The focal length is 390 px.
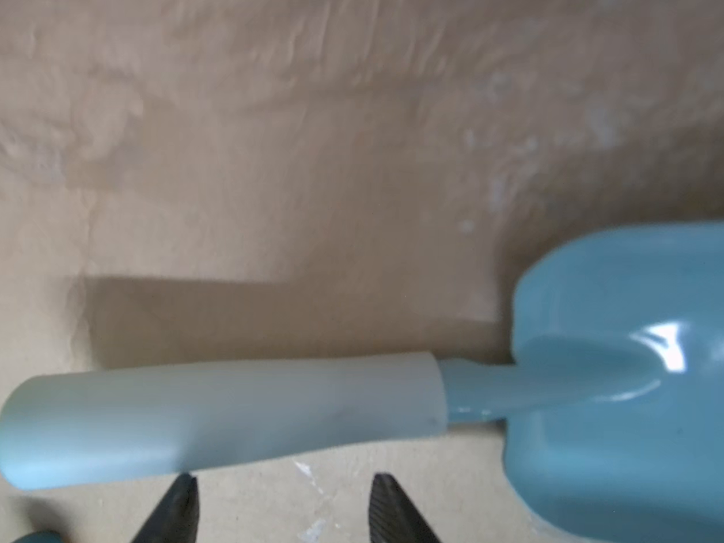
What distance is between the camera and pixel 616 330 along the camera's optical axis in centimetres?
9.2

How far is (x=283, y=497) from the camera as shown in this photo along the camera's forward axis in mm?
120

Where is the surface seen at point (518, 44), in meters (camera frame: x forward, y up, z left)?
(0.079, 0.038, -0.027)

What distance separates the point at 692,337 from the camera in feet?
0.300

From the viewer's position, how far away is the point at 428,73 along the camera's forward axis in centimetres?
8.0

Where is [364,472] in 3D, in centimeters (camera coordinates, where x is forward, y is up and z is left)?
(11.5, -5.5, 0.0)

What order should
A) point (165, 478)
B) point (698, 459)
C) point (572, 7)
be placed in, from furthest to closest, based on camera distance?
point (165, 478) > point (698, 459) > point (572, 7)

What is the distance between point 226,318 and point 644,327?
0.092 m

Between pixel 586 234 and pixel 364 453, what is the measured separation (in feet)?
0.244

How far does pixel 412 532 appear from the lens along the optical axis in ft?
0.253

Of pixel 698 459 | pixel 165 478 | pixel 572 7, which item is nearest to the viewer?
pixel 572 7

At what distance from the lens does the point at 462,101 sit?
0.268ft

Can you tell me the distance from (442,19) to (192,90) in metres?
0.051

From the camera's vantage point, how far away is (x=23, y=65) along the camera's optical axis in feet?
0.249

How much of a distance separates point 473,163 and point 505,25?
22mm

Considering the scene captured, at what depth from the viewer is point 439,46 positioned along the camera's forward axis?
7.8cm

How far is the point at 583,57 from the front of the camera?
8.0 cm

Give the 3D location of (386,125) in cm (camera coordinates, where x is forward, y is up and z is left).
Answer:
(8.3, 2.8, -0.4)

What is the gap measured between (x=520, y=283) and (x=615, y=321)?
19mm

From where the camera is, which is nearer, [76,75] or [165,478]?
[76,75]
